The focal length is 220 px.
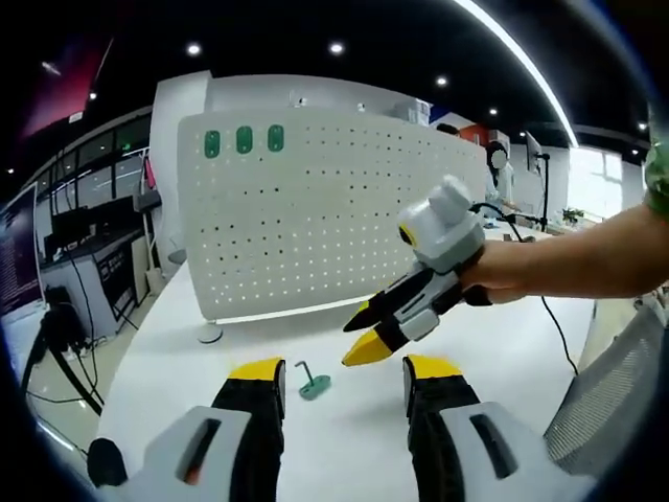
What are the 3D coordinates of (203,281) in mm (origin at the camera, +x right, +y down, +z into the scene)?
(-236, 44, 327)

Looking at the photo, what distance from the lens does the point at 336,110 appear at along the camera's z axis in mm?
319

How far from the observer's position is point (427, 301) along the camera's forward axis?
18.1cm

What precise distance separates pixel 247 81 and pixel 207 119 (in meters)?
2.79

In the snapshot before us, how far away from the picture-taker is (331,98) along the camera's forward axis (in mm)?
2438

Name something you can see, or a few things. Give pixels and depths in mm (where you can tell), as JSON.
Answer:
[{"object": "white table", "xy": [345, 460]}, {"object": "white pegboard mounting plate", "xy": [323, 209], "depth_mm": 369}, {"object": "small green hook", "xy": [309, 384], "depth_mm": 245}]

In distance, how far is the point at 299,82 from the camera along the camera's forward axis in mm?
2201

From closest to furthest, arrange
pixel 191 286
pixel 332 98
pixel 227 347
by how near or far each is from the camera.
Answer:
1. pixel 227 347
2. pixel 191 286
3. pixel 332 98

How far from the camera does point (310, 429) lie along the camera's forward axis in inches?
7.25

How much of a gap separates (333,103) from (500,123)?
3823 millimetres

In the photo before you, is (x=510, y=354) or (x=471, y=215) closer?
(x=471, y=215)

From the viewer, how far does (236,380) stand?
0.250 feet

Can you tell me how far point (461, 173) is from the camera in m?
0.46

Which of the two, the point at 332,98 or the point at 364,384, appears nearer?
the point at 364,384

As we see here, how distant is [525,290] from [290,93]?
119.98 inches

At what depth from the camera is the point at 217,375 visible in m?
0.24

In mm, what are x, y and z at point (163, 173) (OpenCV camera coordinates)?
(-1945, -913, 1721)
